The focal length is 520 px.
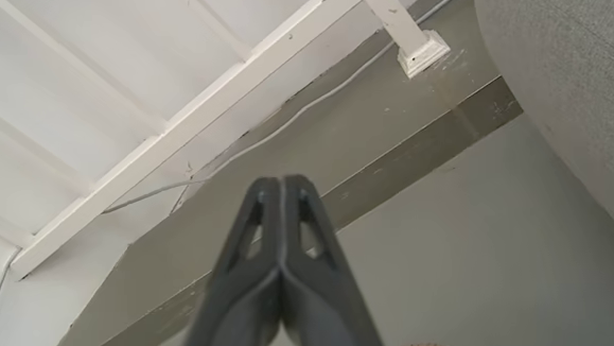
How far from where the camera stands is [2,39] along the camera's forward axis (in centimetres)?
91.7

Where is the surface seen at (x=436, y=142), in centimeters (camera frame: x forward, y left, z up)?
(70.8, -17.1, 4.0)

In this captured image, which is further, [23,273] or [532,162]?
[23,273]

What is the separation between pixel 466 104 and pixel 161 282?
0.58 meters

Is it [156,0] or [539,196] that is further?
[156,0]

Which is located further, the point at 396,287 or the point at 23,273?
the point at 23,273

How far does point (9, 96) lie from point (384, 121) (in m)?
0.71

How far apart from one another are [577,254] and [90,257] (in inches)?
34.68

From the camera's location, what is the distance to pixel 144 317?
87.3 cm

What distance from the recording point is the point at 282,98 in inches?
40.69

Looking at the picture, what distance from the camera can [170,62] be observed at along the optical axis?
0.99 metres

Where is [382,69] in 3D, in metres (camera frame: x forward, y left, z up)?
(0.849, -0.121, 0.167)

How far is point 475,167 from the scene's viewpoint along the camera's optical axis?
692mm

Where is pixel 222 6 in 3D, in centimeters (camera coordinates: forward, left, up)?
(94.0, 15.7, 30.7)

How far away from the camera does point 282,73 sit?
1000 mm

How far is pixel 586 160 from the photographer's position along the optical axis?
1.130ft

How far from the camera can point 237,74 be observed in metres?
0.76

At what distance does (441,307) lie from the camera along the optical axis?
602 millimetres

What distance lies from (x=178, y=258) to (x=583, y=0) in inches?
30.40

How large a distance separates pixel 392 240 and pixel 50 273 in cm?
69.7

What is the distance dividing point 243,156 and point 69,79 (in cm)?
37.9
